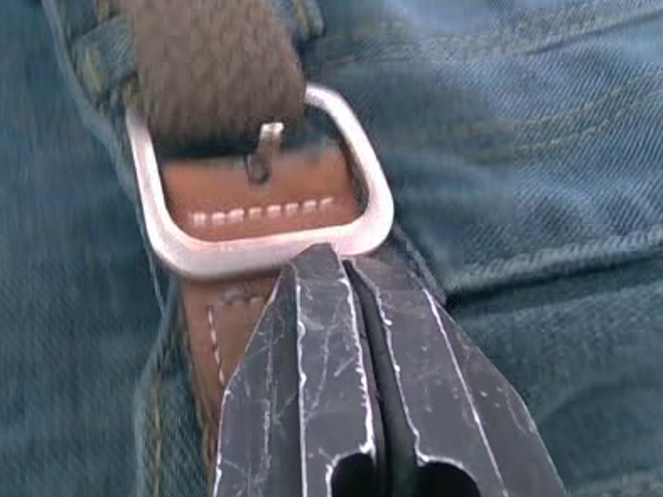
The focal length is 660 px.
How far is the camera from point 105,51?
0.112 metres

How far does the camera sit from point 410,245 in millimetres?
114

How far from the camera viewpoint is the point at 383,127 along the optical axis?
0.128 m

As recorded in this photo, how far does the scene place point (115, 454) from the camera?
0.319ft

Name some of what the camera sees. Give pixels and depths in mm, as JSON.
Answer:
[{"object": "buckle", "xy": [262, 199], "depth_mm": 108}]

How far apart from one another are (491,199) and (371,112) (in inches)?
1.16

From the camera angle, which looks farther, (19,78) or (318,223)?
(19,78)

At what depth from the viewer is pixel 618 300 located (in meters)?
0.108

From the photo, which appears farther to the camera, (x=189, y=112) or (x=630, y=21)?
(x=630, y=21)

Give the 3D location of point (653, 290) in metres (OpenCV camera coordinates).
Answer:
(0.052, 0.007, 0.110)

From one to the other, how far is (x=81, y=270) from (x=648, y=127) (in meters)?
0.110

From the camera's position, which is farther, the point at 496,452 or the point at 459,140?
the point at 459,140

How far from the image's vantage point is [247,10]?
115 mm

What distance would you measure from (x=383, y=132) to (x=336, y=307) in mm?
57

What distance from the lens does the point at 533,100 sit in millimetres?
136

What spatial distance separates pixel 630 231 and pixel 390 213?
41 millimetres

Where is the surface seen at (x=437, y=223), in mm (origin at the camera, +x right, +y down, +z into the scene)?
(18, -4, 115)

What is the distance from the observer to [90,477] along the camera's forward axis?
0.095 meters
